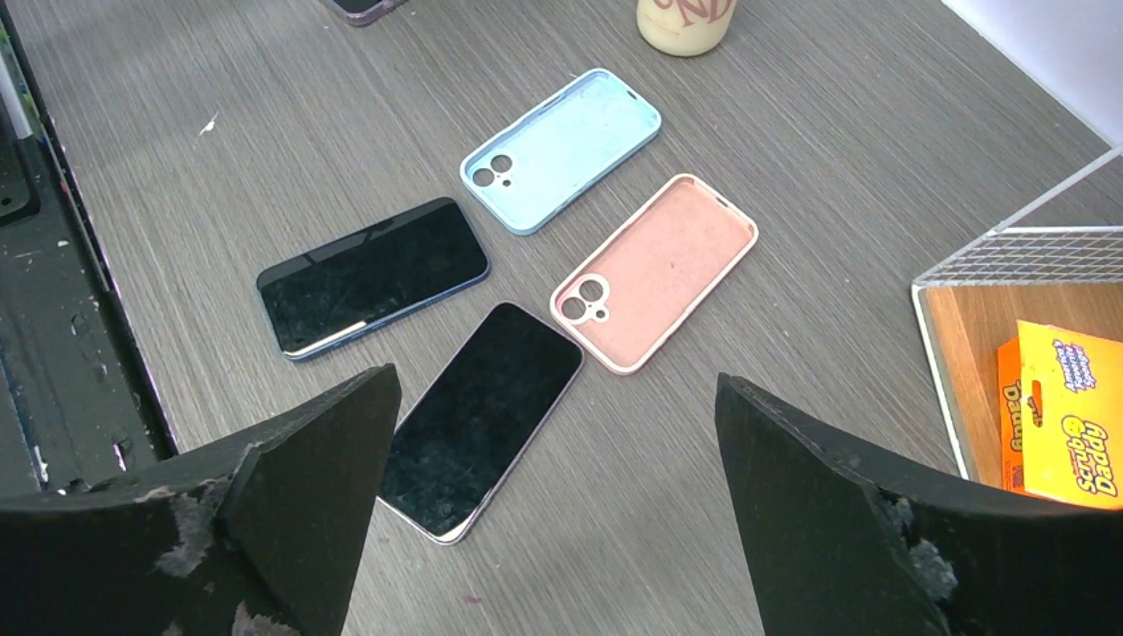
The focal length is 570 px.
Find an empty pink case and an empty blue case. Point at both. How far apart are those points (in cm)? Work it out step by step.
Empty pink case: pixel (654, 272), depth ~ 39.8 cm
Empty blue case: pixel (562, 149), depth ~ 43.3 cm
Gap in the image plane ~ 11.6 cm
Depth gap = 43.3 - 39.8 = 3.5 cm
Distance = sqrt(gap in the image plane**2 + depth gap**2) = sqrt(11.6**2 + 3.5**2) = 12.1 cm
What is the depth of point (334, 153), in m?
0.430
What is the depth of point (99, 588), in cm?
5.7
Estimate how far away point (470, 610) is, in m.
0.321
